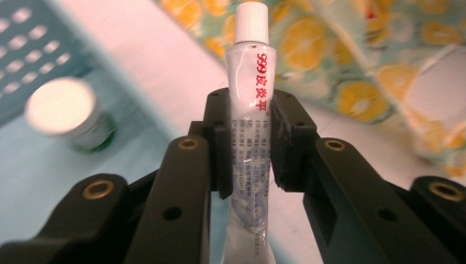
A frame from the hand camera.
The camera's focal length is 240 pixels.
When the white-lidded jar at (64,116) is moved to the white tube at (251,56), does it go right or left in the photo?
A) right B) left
A

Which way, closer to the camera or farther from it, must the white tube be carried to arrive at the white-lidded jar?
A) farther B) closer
A

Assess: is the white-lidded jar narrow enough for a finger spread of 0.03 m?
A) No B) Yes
A

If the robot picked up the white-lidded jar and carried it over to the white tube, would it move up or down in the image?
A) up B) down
A

